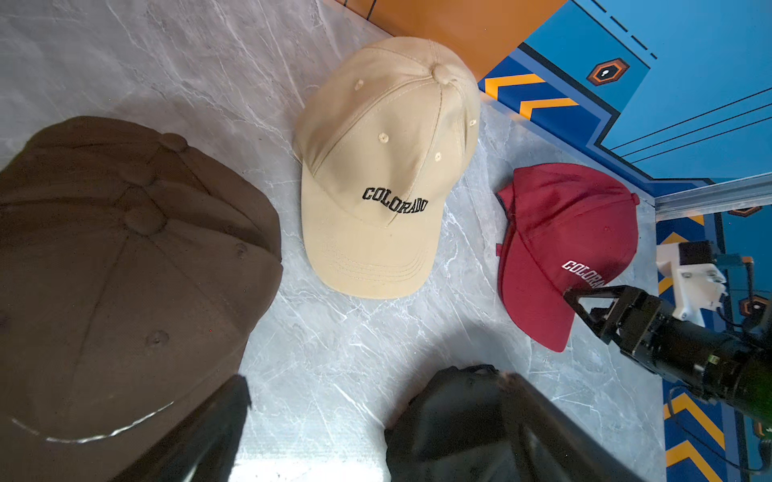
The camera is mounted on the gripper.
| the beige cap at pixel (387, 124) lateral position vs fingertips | right: 0.3 inches |
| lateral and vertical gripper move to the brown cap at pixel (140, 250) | left: 4.8 inches, up: 0.7 inches |
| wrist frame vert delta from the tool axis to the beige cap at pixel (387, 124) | up: 2.5 inches |
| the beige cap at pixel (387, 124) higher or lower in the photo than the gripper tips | higher |
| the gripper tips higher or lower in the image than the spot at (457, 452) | higher |
